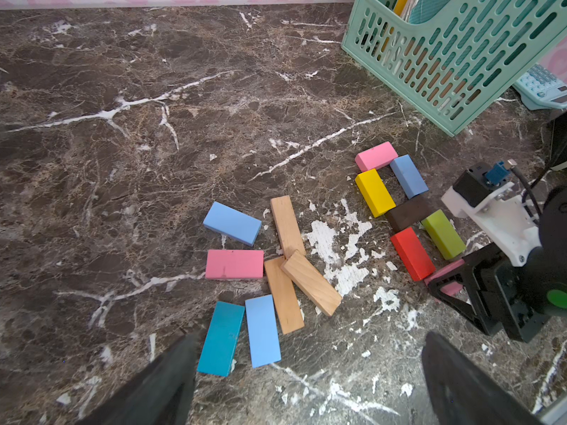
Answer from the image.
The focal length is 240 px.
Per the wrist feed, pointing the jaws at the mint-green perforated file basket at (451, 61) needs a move up.
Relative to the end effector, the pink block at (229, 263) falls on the left.
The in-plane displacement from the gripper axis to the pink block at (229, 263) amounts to 8.9 cm to the left and 7.8 cm down.
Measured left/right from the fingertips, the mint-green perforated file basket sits 20.8 cm to the right.
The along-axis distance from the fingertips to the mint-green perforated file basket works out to 34.3 cm.
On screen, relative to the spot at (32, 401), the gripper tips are higher.
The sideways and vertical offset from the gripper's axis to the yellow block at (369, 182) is 8.2 cm to the right and 2.8 cm down.
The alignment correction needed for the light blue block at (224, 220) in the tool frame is 10.0 cm to the left and 4.6 cm down.
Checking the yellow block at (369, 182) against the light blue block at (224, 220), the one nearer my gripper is the light blue block.
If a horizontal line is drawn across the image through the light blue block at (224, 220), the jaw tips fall below it.
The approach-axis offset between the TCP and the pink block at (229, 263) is 14.7 cm.
